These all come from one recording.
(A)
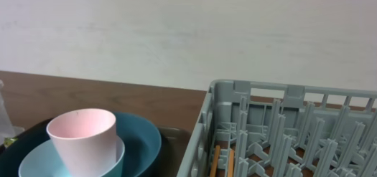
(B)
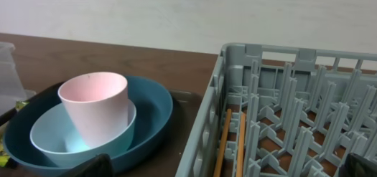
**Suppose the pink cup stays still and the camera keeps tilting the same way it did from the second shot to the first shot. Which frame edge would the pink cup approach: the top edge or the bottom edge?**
the bottom edge

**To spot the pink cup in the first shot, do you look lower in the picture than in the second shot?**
yes

